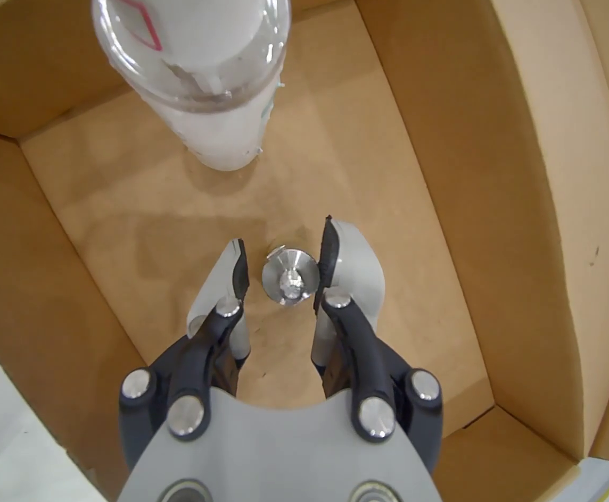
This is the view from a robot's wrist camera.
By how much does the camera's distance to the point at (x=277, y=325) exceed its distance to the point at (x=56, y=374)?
0.065 metres
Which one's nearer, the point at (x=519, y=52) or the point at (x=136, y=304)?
the point at (x=519, y=52)
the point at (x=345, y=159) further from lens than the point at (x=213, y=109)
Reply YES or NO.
YES
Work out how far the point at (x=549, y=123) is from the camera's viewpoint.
0.103 metres
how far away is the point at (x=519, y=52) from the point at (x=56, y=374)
0.222 metres
